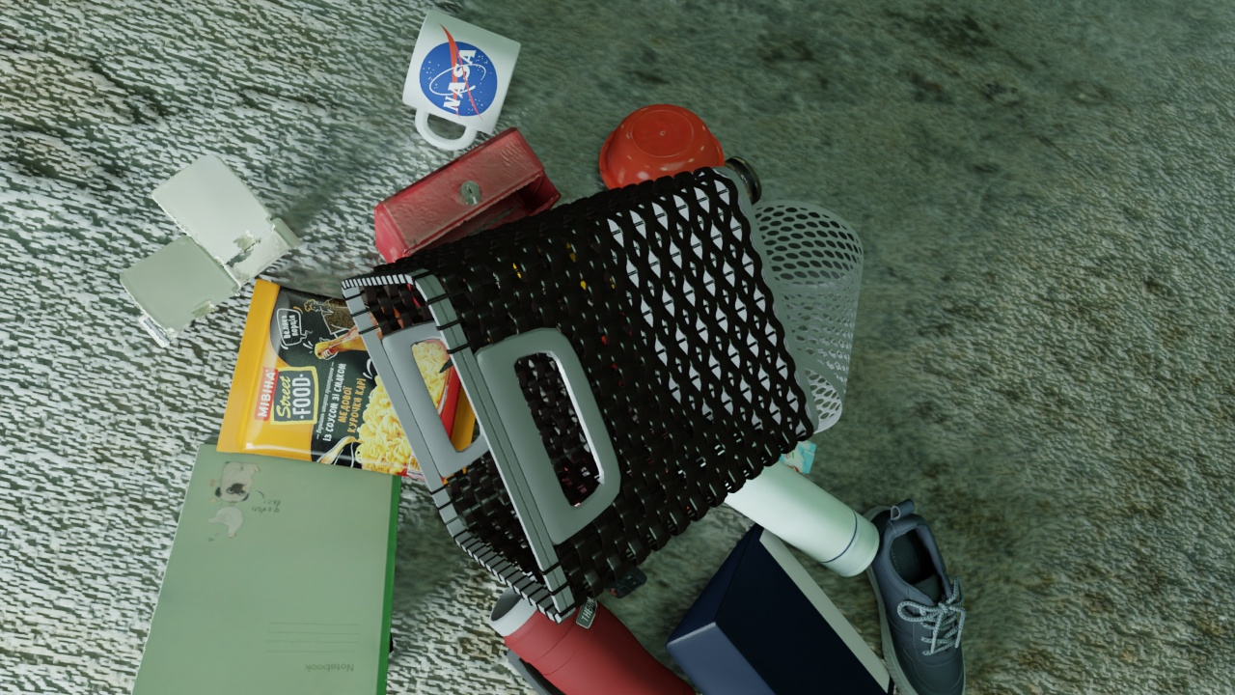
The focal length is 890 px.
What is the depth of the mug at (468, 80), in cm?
86.2
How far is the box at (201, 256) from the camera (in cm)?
72.0
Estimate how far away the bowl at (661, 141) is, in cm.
89.9
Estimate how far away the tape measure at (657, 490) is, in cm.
88.8
